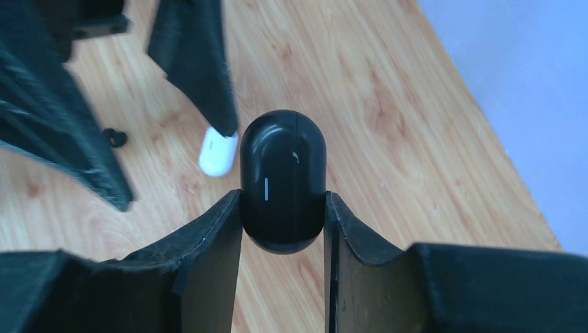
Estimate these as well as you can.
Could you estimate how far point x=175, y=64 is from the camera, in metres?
approx. 0.173 m

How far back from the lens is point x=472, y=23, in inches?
approx. 16.2 in

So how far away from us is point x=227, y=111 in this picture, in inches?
approx. 6.8 in

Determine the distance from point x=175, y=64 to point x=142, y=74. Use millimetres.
approx. 251 mm

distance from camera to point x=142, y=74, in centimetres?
approx. 38.3 cm

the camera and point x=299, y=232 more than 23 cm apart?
no

